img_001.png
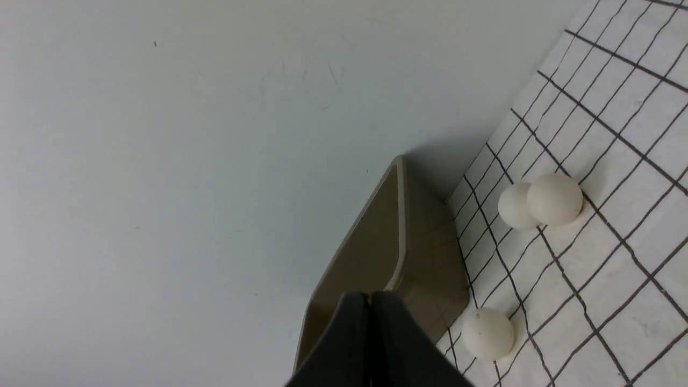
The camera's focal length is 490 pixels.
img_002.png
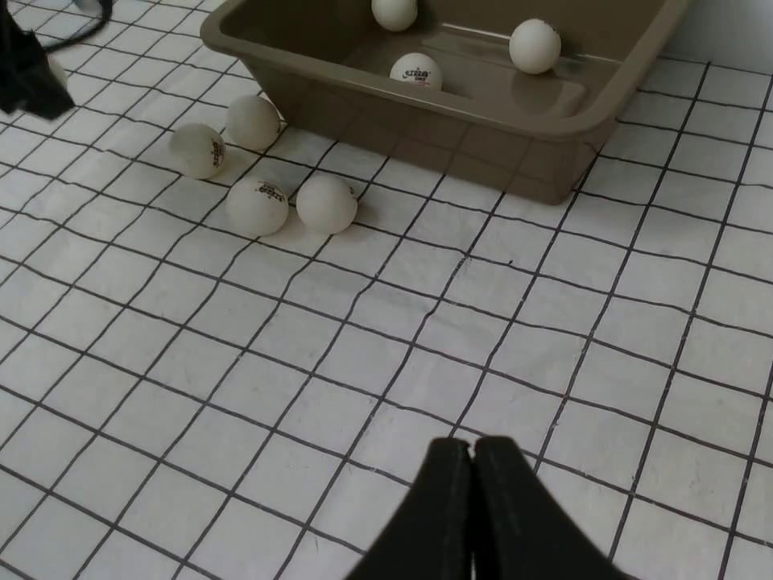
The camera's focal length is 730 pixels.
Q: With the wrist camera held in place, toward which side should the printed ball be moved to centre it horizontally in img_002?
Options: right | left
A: right
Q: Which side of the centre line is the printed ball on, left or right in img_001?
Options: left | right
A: right
